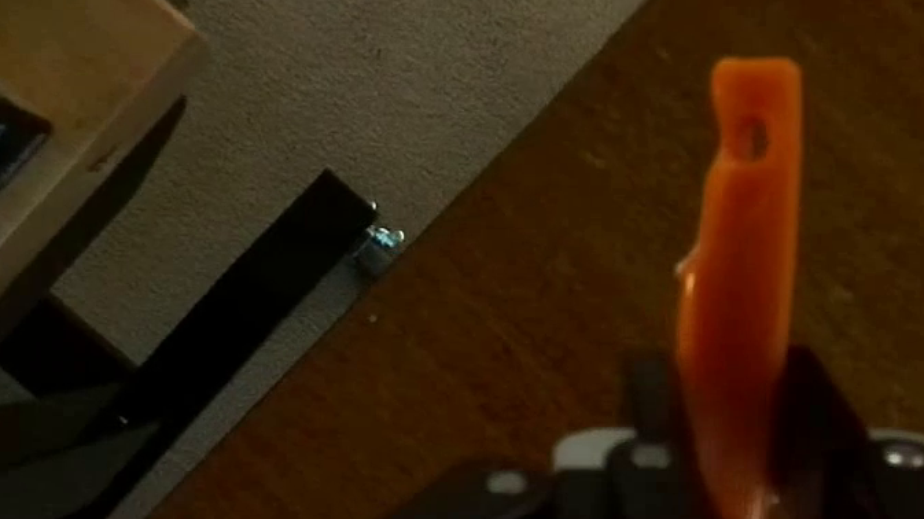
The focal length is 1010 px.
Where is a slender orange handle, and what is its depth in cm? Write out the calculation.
Position in the image: (735, 317)
Endpoints: (681, 295), (789, 305)
Apparent size = sqrt((789 - 681)^2 + (305 - 295)^2) = 108 px
Actual size ≈ 1.7 cm
Distance = focal length * actual size / apparent size = 1010 * 1.7 / 108 = 15.9 cm
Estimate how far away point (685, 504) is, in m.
0.12
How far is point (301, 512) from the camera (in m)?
0.34
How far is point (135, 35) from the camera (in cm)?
31.6
